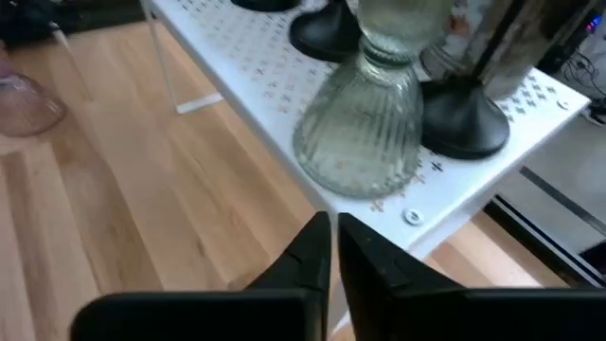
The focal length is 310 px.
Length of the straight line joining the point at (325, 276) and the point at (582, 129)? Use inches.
Somewhere around 102.0 inches.
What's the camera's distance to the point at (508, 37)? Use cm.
The camera is 18.1 centimeters from the point at (508, 37).
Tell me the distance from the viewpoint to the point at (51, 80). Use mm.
The point at (51, 80) sits about 403 millimeters away.
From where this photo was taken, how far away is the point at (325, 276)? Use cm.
Estimated at 6.4 centimeters.
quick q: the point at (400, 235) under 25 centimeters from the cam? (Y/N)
Y
